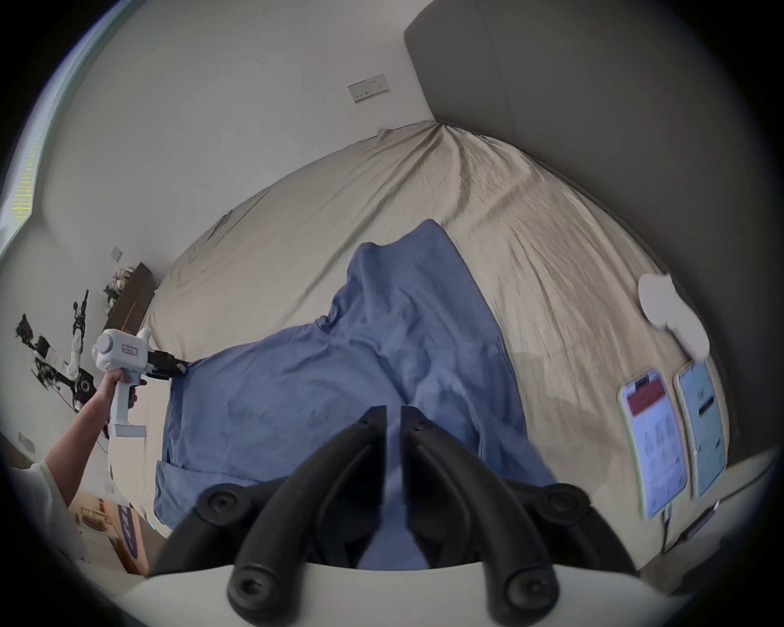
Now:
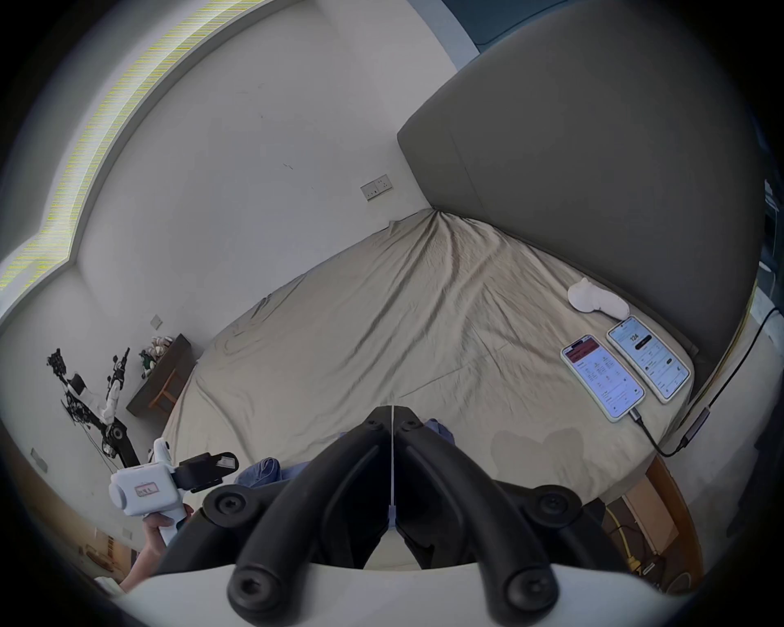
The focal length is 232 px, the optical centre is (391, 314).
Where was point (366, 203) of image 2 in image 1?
[352, 106]
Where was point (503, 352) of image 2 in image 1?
[536, 367]
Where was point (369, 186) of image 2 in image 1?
[359, 86]
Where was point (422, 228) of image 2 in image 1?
[419, 139]
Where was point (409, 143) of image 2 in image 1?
[418, 43]
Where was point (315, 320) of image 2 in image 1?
[263, 246]
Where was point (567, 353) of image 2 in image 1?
[629, 397]
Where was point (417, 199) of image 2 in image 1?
[419, 108]
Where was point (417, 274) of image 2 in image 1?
[405, 194]
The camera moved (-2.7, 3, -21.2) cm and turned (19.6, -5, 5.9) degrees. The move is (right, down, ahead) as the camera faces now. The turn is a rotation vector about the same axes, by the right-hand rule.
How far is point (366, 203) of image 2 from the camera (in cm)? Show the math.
Same point in image 1: (352, 106)
Lens distortion: too large to triangulate
Depth by eye ≈ 132.7 cm
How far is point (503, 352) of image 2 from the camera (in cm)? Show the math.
Same point in image 1: (536, 367)
Lens distortion: too large to triangulate
Depth by eye ≈ 36.9 cm
